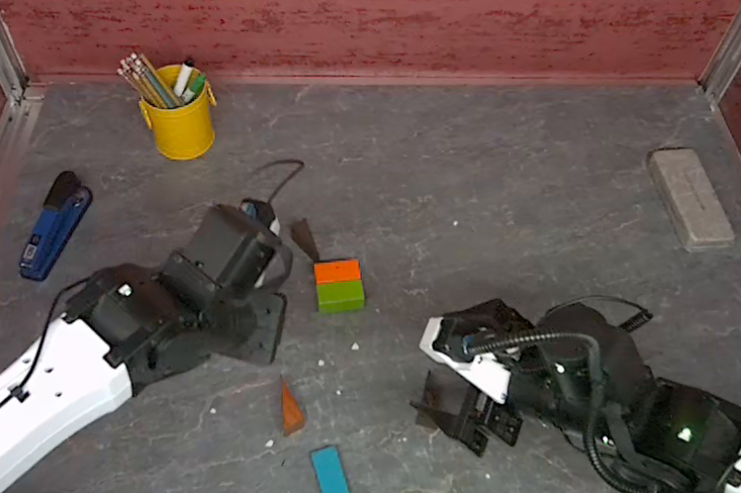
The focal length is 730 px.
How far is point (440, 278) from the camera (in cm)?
100.5
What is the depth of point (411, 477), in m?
0.837
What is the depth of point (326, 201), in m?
1.082
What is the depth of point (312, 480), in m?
0.828
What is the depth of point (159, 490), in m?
0.827
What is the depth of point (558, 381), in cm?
59.6
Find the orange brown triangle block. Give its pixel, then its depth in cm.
(294, 416), 85.1 cm
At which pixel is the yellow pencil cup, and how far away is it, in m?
(184, 130), 1.099 m
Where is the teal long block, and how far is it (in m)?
(330, 467), 0.834 m
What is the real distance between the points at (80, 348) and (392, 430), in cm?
48.9
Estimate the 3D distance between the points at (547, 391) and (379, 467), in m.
0.294
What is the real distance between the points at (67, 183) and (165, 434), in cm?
38.5
